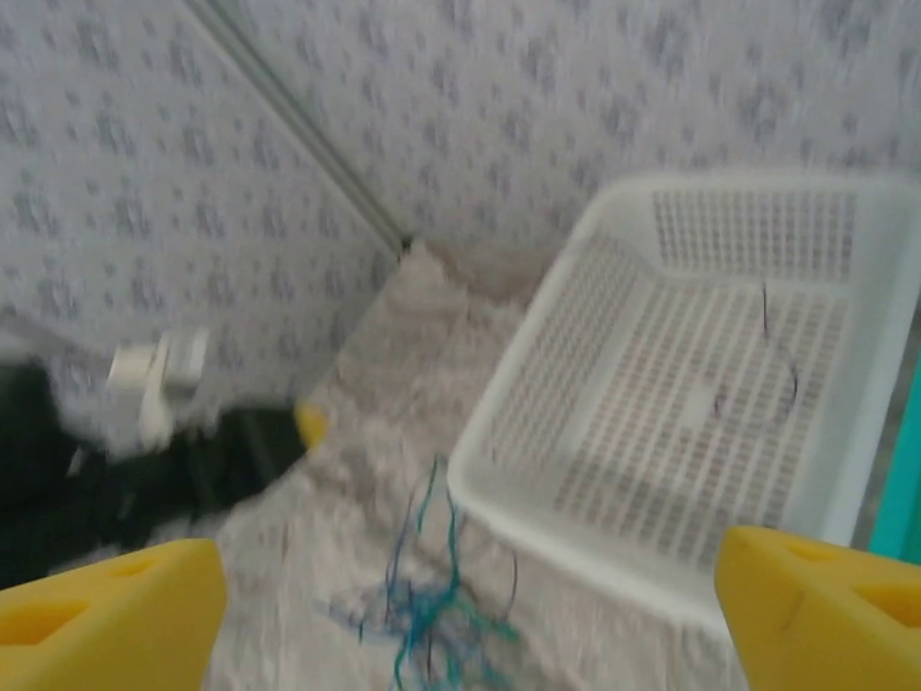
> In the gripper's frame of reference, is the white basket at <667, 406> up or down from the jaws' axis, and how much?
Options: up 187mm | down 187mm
down 187mm
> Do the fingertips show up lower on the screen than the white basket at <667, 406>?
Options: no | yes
yes
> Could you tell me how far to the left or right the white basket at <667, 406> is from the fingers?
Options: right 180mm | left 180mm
right 180mm
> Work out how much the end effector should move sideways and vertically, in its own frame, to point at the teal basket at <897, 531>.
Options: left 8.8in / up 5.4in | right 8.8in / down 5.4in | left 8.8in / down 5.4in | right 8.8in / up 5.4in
right 8.8in / down 5.4in
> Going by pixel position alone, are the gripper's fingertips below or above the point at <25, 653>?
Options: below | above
above
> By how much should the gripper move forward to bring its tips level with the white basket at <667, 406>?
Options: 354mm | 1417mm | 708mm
354mm
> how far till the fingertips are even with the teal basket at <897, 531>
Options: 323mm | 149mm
149mm
